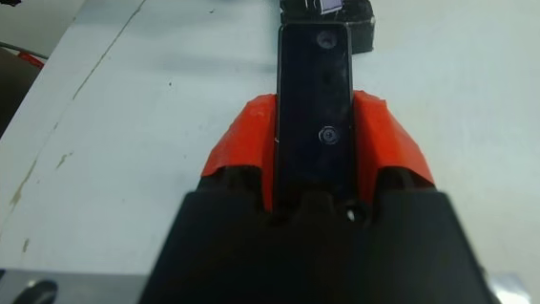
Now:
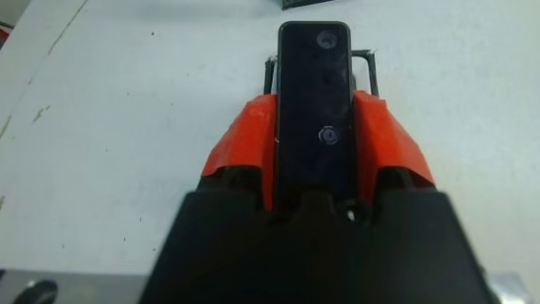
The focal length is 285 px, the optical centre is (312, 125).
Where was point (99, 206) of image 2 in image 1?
[114, 254]
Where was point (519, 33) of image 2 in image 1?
[512, 98]
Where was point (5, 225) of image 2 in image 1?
[28, 266]
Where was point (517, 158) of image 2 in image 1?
[504, 225]
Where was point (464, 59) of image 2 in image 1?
[457, 122]
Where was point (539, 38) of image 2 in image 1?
[531, 103]
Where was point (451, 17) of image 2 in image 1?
[447, 79]
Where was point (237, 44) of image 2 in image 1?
[246, 98]
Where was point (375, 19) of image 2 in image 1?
[375, 78]
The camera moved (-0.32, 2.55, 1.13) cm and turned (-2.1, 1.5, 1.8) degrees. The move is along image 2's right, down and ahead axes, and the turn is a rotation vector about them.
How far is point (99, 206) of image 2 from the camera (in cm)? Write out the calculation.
Match in image 1: (114, 254)
Lens distortion: small
Corrected for the turn = (114, 254) rotated by (2.1, -1.5, -1.8) degrees = (110, 250)
Shift in y = 250 - 206 = 44 px
Pixels from centre = 250 - 125 = 125 px
Depth = (focal length · move down - pixels from centre · move ahead) / shift = (285 · 2.55 - 125 · 1.13) / 44 = (726.75 - 141.25) / 44 = 585.5 / 44 = 13.3 cm
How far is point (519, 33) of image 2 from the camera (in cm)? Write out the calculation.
Match in image 1: (512, 98)
Lens distortion: small
Corrected for the turn = (512, 98) rotated by (2.1, -1.5, -1.8) degrees = (501, 82)
Shift in y = 82 - 33 = 49 px
Pixels from centre = 82 - 125 = -43 px
Depth = (focal length · move down - pixels from centre · move ahead) / shift = (285 · 2.55 - (-43) · 1.13) / 49 = (726.75 - (-48.59)) / 49 = 775.34 / 49 = 15.8 cm
